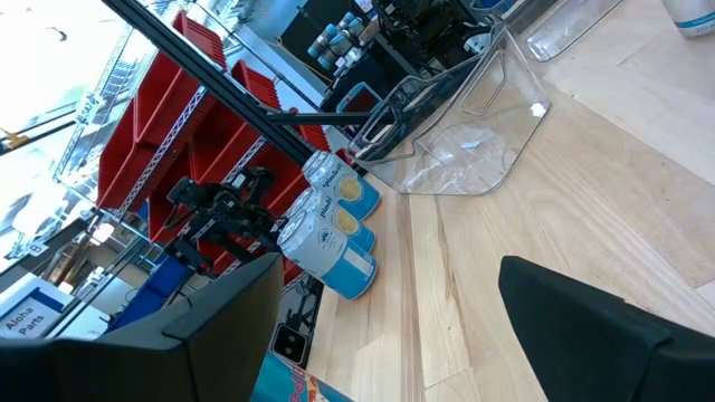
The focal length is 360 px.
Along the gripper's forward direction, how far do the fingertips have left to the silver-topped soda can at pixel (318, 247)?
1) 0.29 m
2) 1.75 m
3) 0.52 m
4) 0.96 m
1
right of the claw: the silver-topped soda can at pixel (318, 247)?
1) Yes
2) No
2
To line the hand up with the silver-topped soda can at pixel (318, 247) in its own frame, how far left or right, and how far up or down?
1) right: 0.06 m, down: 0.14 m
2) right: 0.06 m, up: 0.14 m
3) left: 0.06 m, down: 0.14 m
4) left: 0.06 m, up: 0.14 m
3
